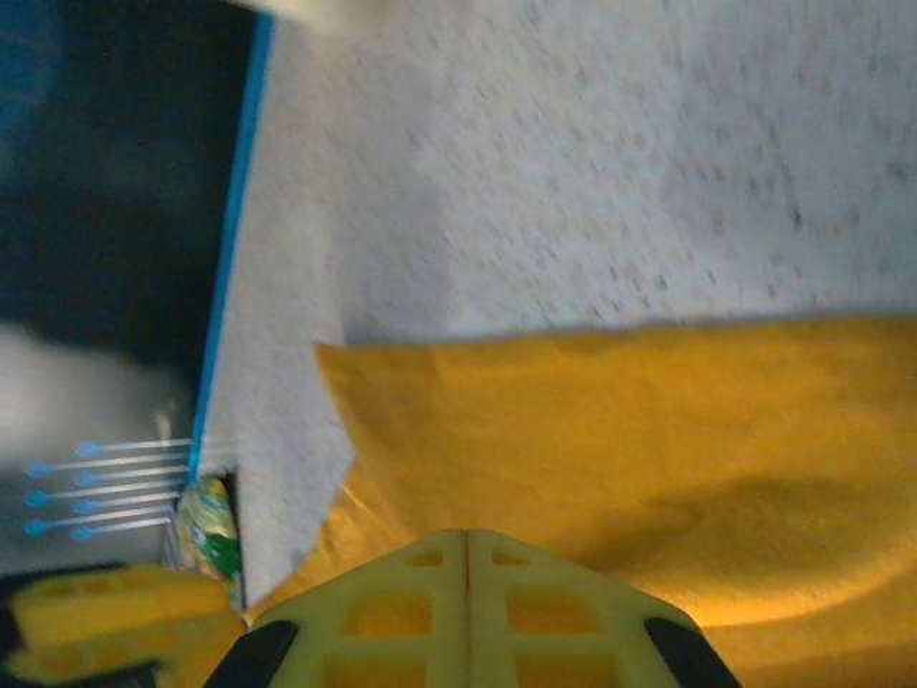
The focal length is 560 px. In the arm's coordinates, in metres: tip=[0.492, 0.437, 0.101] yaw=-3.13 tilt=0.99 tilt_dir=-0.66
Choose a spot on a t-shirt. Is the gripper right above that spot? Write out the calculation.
T-shirt: at (645, 416)
Where the gripper would land: (700, 501)
Offset right in the picture ≈ -0.015 m
Offset up in the picture ≈ 0.021 m
Picture right, in the arm's axes = (cos(yaw), sin(yaw)) = (cos(-3.13), sin(-3.13)) = (-1.000, -0.012)
Picture up, in the arm's axes = (-sin(yaw), cos(yaw)) = (0.012, -1.000)
Move = offset right × picture right + offset up × picture up = -0.015 × (-1.000, -0.012) + 0.021 × (0.012, -1.000) = (0.015, -0.021) m
Target = tip + move = (0.492, 0.437) + (0.015, -0.021) = (0.507, 0.416) m
Length of the move = √(0.015² + (-0.021)²) = 0.026 m
Lined up (within 0.02 m)? 0.026 ≥ 0.02, so no
